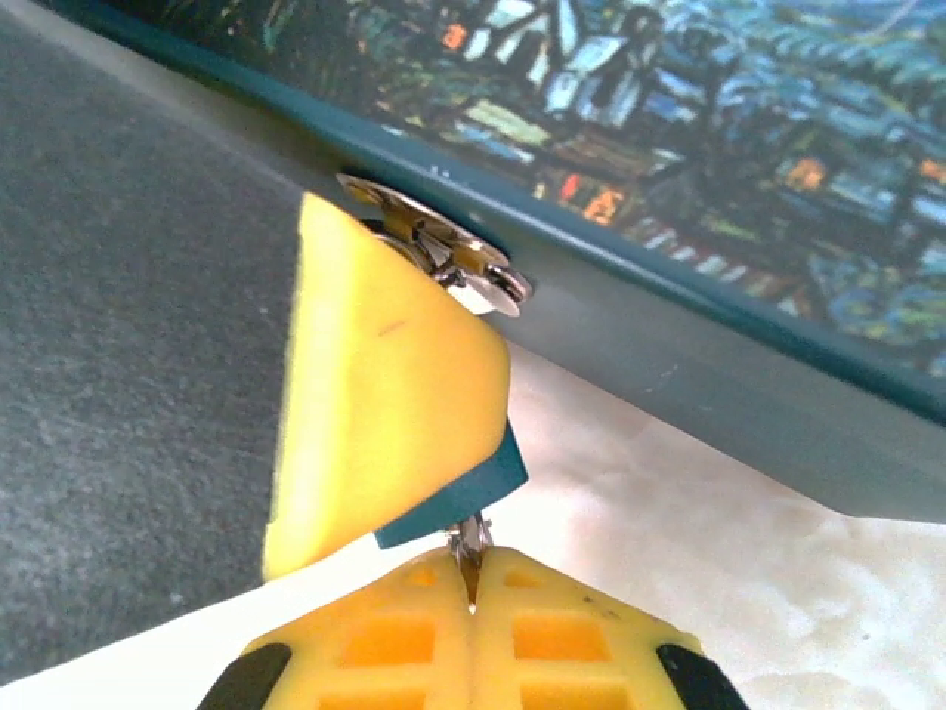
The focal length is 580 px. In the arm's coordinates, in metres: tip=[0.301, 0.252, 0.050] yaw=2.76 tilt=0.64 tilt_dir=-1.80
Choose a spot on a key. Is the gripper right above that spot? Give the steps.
Key: pixel (470, 548)
Going straight down, the gripper lands at: (494, 547)
Offset right in the image ~ 0.000 m
Offset up in the image ~ 0.006 m
Image right, in the arm's axes = (cos(yaw), sin(yaw)) = (cos(2.76), sin(2.76)) = (-0.928, 0.372)
Image up, in the arm's axes = (-sin(yaw), cos(yaw)) = (-0.372, -0.928)
Move = offset right * image right + offset up * image up = 0.000 * (-0.928, 0.372) + 0.006 * (-0.372, -0.928) = (-0.002, -0.006) m
Goal = tip + move = (0.301, 0.252) + (-0.002, -0.006) = (0.299, 0.246) m
Distance to move = sqrt((-0.002)**2 + (-0.006)**2) = 0.006 m
Lined up (within 0.02 m)? 0.006 < 0.02, so yes
